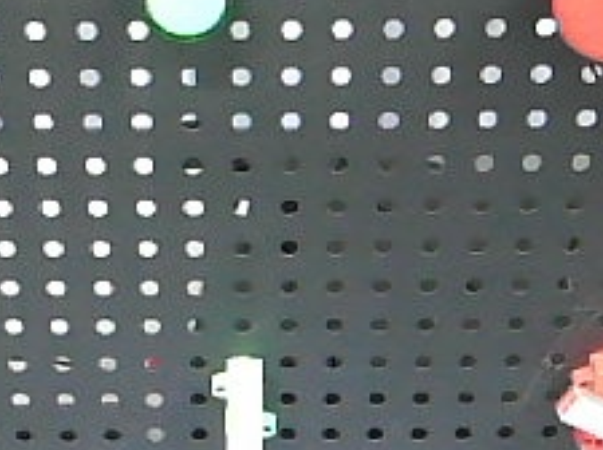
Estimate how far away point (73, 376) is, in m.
0.465
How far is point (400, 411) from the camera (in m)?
0.473
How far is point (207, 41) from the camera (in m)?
0.412
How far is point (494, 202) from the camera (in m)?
0.433
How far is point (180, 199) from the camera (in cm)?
43.4
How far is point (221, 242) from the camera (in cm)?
44.1
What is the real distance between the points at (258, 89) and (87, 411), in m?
0.139
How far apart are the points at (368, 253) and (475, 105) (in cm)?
6.3
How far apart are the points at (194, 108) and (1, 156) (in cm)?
6.5
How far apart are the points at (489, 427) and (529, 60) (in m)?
0.143
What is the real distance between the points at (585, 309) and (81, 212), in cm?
17.5
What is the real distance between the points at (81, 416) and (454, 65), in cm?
18.4
